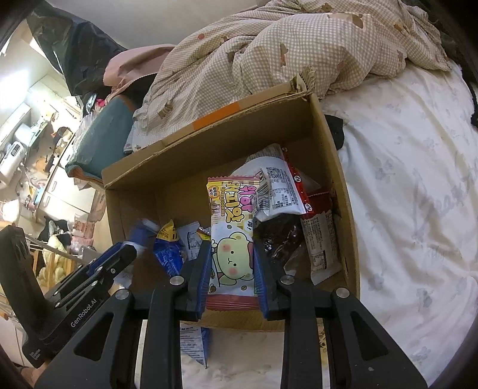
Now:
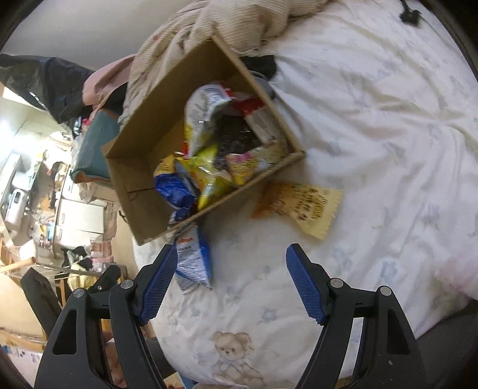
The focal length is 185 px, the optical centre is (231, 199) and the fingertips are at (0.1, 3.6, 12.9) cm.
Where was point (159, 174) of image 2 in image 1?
[159, 239]
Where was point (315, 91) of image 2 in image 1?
[380, 198]
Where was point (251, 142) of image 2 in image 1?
[296, 249]
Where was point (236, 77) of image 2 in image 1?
[301, 143]
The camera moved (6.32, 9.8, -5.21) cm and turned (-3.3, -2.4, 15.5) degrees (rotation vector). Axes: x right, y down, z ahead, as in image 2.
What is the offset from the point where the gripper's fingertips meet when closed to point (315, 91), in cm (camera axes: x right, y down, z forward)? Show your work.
In image 1: (380, 198)
Lens distortion: too large to triangulate
Estimated depth ≈ 21.6 cm
Right of the camera ≈ 12.3 cm
Down from the camera ≈ -15.8 cm
From the fingertips = (right, down, depth) − fingertips = (12.3, -15.8, 21.6) − (0.1, 3.6, 12.9) = (12.2, -19.4, 8.7) cm
Is that point where the fingertips would close? no
